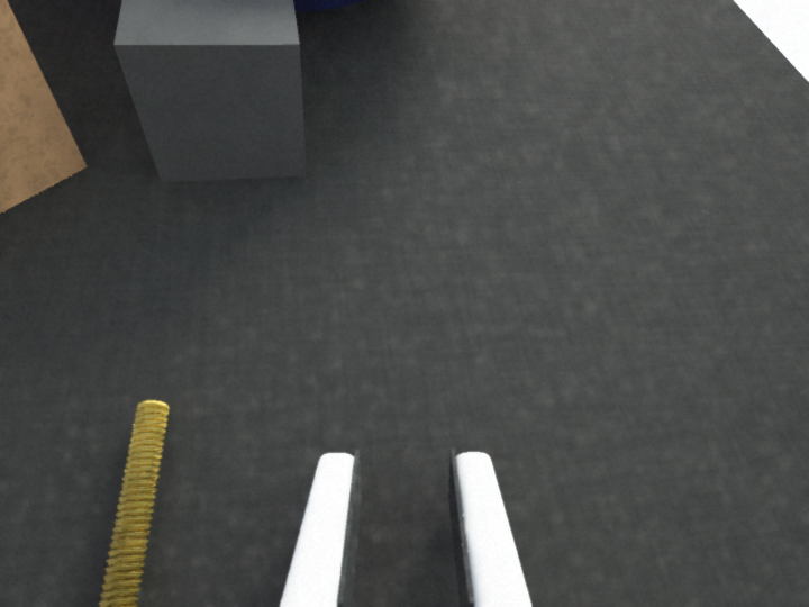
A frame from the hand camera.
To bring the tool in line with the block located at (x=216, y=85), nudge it left.
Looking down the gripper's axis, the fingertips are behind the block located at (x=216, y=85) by 6 centimeters.
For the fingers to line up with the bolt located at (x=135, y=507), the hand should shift 5 centimeters to the left.
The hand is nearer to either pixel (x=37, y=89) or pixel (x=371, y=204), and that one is pixel (x=371, y=204).
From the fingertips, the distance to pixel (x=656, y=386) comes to 7 centimeters.
